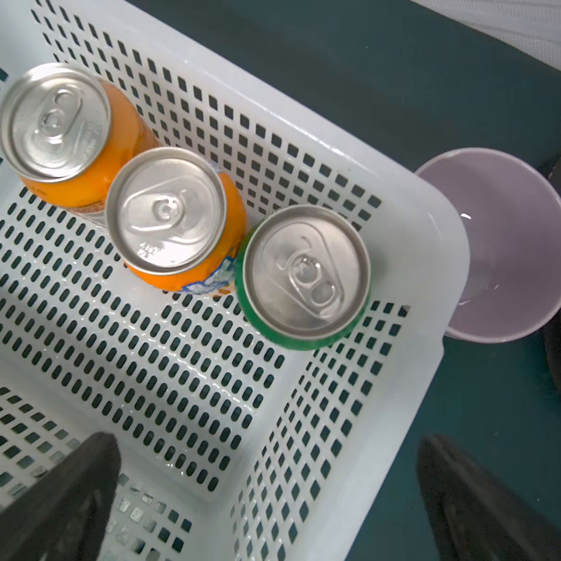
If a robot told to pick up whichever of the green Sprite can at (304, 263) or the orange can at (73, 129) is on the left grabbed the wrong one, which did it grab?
the green Sprite can

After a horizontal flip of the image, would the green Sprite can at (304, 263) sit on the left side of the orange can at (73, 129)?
yes

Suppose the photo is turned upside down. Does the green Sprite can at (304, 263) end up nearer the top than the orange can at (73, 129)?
yes

